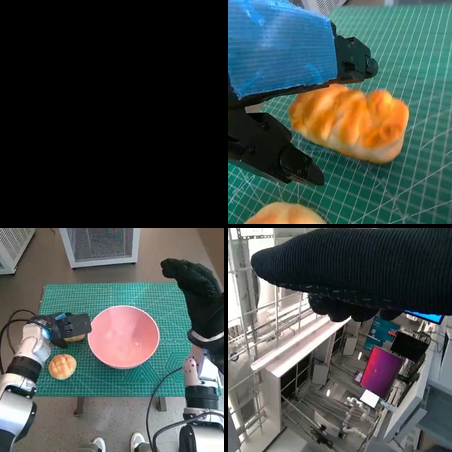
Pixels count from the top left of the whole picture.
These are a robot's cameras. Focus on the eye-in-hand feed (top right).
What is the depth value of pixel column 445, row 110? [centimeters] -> 17.5 centimeters.
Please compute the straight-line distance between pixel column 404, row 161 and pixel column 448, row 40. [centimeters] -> Close to 16.4 centimeters.
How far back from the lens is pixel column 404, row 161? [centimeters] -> Estimated at 15.9 centimeters.
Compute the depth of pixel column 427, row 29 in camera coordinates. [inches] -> It's about 9.6 inches away.
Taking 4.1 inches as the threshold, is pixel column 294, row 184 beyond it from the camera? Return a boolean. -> True
